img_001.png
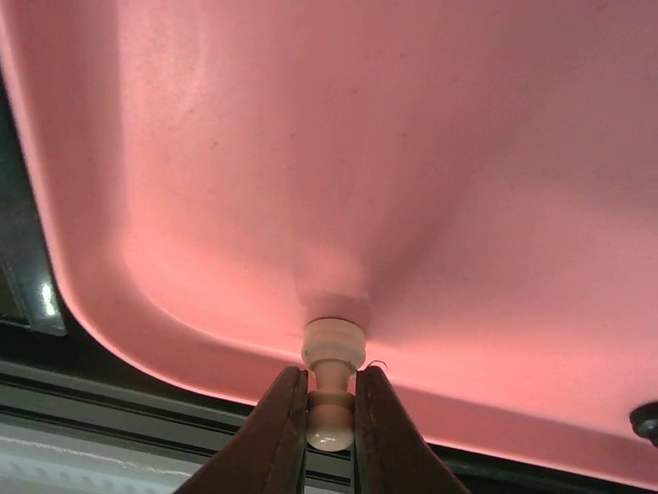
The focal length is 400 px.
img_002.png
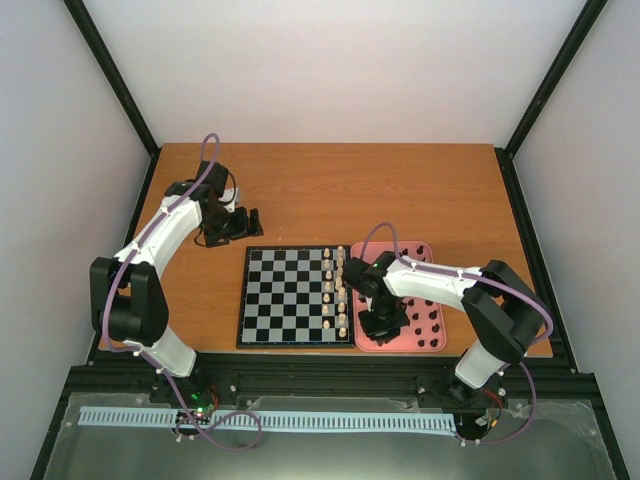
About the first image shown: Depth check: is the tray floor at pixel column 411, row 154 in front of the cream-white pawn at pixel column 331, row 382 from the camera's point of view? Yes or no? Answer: yes
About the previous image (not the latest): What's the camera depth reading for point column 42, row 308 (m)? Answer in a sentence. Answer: Judging by eye, point column 42, row 308 is 0.084 metres from the camera.
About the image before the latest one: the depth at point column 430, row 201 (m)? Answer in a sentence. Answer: The photo places point column 430, row 201 at a depth of 0.074 metres.
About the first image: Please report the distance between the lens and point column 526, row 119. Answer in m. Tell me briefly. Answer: The depth at point column 526, row 119 is 0.062 metres.
